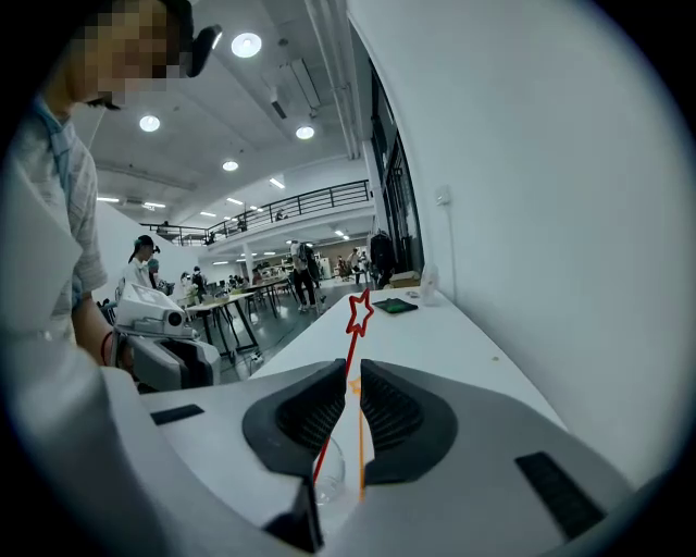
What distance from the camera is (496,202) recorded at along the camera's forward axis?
365mm

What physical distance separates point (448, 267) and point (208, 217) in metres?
7.913

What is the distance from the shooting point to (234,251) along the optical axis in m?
5.445

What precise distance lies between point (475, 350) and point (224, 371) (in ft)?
7.770

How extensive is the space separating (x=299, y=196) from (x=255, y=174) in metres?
1.945

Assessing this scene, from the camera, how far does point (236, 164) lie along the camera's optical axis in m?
4.290

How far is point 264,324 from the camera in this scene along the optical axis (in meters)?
2.979

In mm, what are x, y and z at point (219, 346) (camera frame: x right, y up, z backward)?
(-2074, -1047, -2055)

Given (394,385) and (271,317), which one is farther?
(271,317)

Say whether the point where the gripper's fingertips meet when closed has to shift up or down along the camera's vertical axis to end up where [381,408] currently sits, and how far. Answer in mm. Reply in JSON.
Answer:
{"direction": "down", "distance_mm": 21}

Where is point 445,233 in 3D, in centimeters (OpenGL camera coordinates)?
(48.5, 24.0, -76.1)

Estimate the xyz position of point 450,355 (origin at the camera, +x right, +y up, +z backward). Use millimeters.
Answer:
(236, -179, -334)

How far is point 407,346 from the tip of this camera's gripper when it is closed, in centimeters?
36.5

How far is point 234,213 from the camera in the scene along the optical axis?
521.0cm

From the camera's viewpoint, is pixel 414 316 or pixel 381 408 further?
pixel 414 316

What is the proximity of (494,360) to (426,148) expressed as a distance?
990mm

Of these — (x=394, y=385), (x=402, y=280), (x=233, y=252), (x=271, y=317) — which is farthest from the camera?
(x=233, y=252)

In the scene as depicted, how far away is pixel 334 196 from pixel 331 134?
83.18 inches

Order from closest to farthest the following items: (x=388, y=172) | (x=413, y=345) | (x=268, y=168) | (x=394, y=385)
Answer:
(x=394, y=385), (x=413, y=345), (x=388, y=172), (x=268, y=168)

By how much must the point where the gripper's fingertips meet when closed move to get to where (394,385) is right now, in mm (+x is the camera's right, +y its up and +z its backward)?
(28, 0, 35)

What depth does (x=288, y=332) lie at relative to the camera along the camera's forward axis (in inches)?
99.45

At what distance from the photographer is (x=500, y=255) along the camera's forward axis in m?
0.395

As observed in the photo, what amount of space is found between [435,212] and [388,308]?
0.599m

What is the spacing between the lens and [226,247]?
17.148ft

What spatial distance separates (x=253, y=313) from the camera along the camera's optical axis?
3.753 m

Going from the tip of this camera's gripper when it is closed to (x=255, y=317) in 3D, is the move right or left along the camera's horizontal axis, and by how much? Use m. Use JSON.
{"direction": "left", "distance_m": 2.269}

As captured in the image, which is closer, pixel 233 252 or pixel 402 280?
pixel 402 280
